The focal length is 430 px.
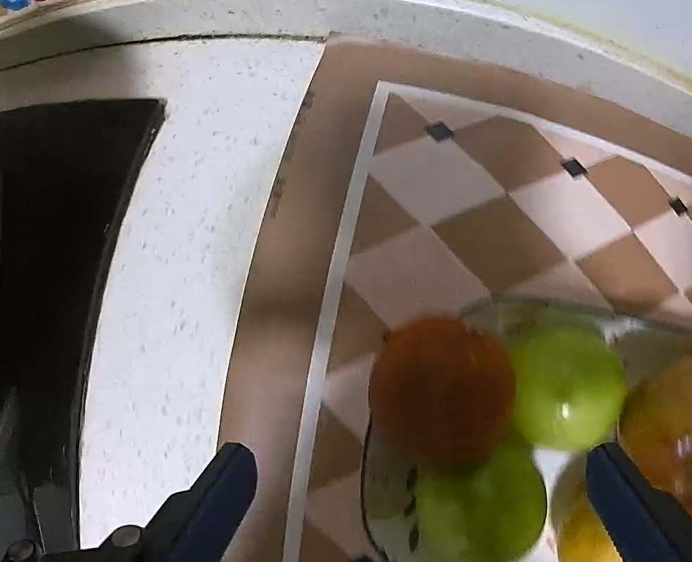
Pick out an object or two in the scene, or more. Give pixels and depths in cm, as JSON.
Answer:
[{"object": "green apples", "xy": [561, 386], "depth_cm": 14.5}, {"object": "dark red fruit", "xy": [439, 390], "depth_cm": 12.8}, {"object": "black stove", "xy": [61, 240], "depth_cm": 22.5}]

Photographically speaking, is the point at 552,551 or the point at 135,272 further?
the point at 135,272

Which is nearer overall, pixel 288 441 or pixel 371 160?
pixel 288 441

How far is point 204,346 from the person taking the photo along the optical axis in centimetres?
21.1

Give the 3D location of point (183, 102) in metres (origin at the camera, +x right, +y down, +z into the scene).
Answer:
(-0.108, -0.115, 0.245)

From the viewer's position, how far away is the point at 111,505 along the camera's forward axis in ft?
0.638

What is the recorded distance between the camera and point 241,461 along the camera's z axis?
0.103 metres

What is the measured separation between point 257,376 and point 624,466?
16.7 centimetres

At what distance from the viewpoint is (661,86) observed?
0.196 m

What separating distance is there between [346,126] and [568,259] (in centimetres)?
14.4

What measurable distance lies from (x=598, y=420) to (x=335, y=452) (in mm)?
122

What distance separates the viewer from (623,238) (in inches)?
8.36

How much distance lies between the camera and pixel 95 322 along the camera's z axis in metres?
0.216

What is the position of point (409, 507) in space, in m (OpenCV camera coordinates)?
(0.026, 0.104, 0.175)

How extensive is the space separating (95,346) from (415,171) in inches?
8.06

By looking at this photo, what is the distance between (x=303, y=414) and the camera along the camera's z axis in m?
0.201

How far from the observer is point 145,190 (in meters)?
0.232

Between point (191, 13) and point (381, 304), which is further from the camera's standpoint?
point (191, 13)
